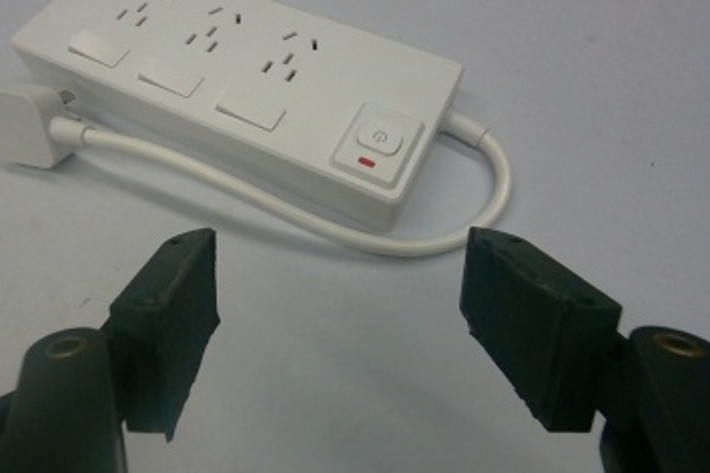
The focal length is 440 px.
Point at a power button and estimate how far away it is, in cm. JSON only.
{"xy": [380, 135], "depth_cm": 18.2}
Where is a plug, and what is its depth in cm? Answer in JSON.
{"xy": [19, 107], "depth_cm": 18.7}
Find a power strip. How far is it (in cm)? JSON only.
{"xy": [311, 101], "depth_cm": 19.5}
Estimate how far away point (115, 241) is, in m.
0.194
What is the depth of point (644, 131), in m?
0.210
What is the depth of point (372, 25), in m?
0.250
